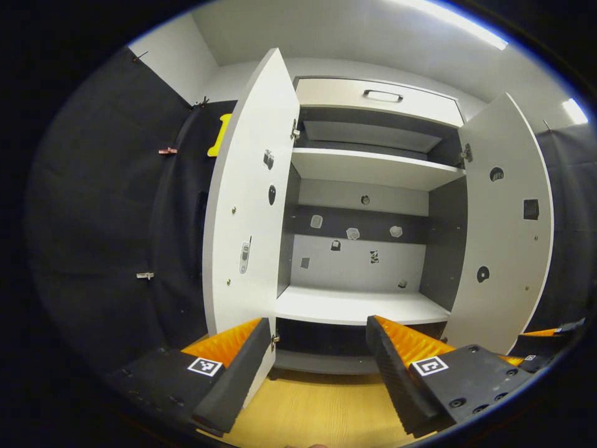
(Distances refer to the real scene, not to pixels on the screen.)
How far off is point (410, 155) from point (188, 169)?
1.000m

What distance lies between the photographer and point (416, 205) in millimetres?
592

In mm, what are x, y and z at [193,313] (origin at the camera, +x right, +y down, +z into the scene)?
(-532, 493, 797)

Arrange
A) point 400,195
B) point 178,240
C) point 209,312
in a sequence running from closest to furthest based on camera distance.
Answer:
point 209,312
point 400,195
point 178,240

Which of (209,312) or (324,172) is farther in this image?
(324,172)

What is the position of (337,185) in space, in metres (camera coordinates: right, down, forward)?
(0.132, -0.150, 0.651)

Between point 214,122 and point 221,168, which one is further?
point 214,122

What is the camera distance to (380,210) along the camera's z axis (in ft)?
2.001

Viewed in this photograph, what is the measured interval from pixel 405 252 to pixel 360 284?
0.192m

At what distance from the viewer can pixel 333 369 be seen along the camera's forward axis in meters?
0.355

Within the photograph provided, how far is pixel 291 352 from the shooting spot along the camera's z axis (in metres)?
0.428

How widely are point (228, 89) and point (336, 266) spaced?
1.344 m

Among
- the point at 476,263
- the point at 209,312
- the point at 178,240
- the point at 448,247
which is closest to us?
the point at 209,312

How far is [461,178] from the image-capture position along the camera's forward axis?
40.8 centimetres

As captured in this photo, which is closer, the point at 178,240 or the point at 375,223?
the point at 375,223

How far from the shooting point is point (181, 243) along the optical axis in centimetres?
82.0

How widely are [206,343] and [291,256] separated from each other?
57.3 cm

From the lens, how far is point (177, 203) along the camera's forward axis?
0.839m

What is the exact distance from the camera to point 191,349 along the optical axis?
0.076 meters

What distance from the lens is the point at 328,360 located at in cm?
40.0

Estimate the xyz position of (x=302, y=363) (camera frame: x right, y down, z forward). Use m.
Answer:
(-0.001, 0.392, 0.382)

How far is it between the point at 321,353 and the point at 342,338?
117 mm

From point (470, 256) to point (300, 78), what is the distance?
756mm
